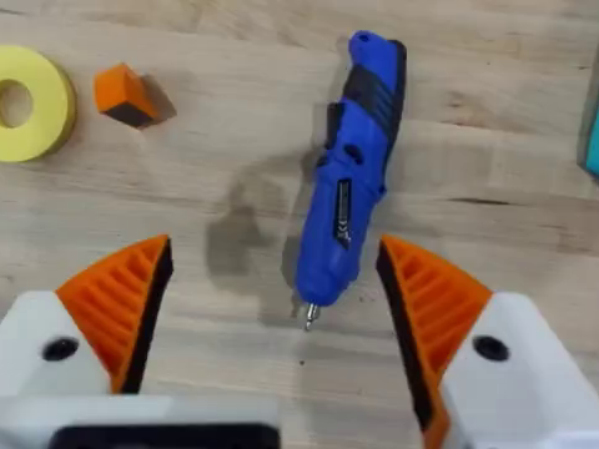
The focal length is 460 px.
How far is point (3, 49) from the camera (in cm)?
34.5
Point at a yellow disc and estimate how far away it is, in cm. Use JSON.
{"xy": [13, 102], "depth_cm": 36.1}
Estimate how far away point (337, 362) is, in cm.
38.3
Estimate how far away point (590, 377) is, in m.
0.385
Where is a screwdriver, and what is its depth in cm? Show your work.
Location: (353, 175)
Edges: (324, 305), (380, 37)
Size in the image = sqrt((380 - 324)**2 + (305 - 37)**2) = 274 px
Real size ~ 19.9 cm
Distance = focal length * real size / size in the image = 460 * 19.9 / 274 = 33.4 cm
